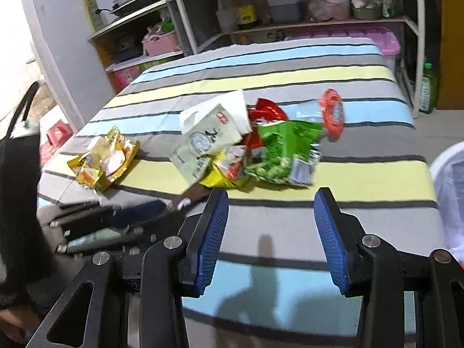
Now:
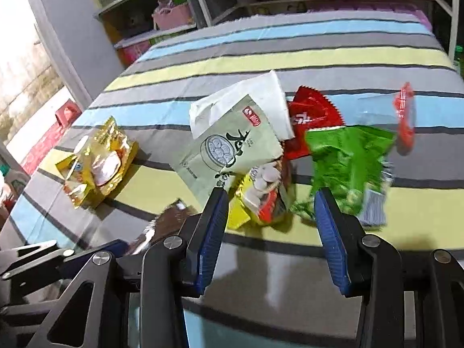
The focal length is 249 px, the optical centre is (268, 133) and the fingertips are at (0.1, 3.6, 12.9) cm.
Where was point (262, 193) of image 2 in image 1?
[231, 162]
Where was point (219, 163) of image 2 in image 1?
[200, 151]
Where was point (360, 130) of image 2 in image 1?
[296, 123]
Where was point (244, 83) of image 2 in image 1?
[219, 97]
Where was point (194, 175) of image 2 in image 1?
[182, 160]
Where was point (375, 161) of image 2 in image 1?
[306, 143]
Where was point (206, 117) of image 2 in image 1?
[191, 120]
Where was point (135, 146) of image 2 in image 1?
[136, 145]
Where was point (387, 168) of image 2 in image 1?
[316, 149]
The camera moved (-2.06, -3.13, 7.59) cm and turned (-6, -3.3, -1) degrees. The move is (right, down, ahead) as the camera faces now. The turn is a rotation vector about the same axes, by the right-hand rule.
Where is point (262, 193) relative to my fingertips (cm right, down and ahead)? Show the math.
Match in image 1: (231, 162)
Lens distortion: small
Corrected for the turn = (231, 162) rotated by (6, 3.3, 1) degrees = (245, 135)
Parallax in y = 135 - 193 = -58 px
Pixels from centre = 135 - 133 = 2 px
Depth = (focal length * move down - pixels from centre * move ahead) / parallax = (249 * (-3.13) - 2 * 7.59) / (-58) = (-779.37 - 15.18) / (-58) = -794.55 / (-58) = 13.7 cm
Right of the camera = (x - centre x) * depth / focal length = (262 - 268) * 13.7 / 249 = -0.3 cm
Down from the camera = (y - centre y) * depth / focal length = (193 - 133) * 13.7 / 249 = 3.3 cm
From the fingertips = (right, down, depth) - fingertips = (-0.3, 3.3, 13.7) - (0.1, 3.6, 12.9) = (-0.4, -0.3, 0.8) cm
If I closed now, would that point be between the fingertips? maybe
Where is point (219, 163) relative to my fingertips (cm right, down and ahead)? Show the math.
Match in image 1: (200, 151)
Lens distortion: small
Corrected for the turn = (200, 151) rotated by (6, 3.3, 1) degrees = (215, 124)
Parallax in y = 124 - 163 = -39 px
Pixels from centre = 124 - 133 = -9 px
Depth = (focal length * move down - pixels from centre * move ahead) / parallax = (249 * (-3.13) - (-9) * 7.59) / (-39) = (-779.37 - (-68.31)) / (-39) = -711.06 / (-39) = 18.2 cm
Right of the camera = (x - centre x) * depth / focal length = (219 - 268) * 18.2 / 249 = -3.6 cm
Down from the camera = (y - centre y) * depth / focal length = (163 - 133) * 18.2 / 249 = 2.2 cm
From the fingertips = (right, down, depth) - fingertips = (-3.6, 2.2, 18.2) - (0.1, 3.6, 12.9) = (-3.7, -1.4, 5.3) cm
If I closed now, would that point be between the fingertips? no
